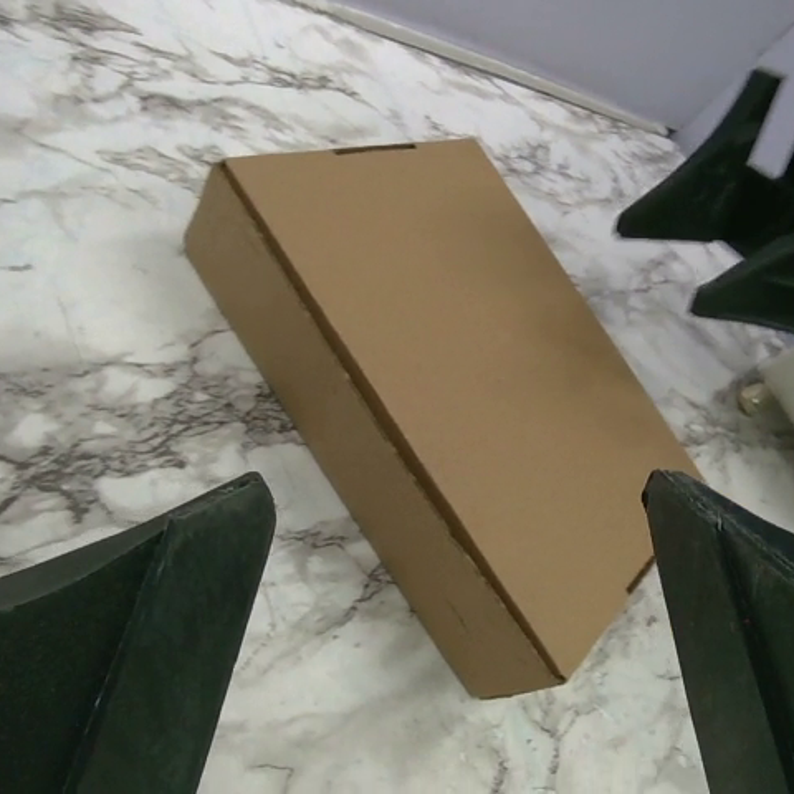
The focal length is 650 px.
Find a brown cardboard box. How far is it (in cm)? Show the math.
Pixel: (445, 373)
Edge pixels: (304, 154), (608, 622)
Span in the image = sqrt((608 - 304)**2 + (622 - 154)**2) = 558 px
Real span ~ 25.5 cm
Depth = focal length * real span / span in the image = 650 * 25.5 / 558 = 29.7 cm
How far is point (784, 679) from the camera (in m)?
0.084
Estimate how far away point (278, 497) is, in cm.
28.7
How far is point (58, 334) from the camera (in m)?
0.259
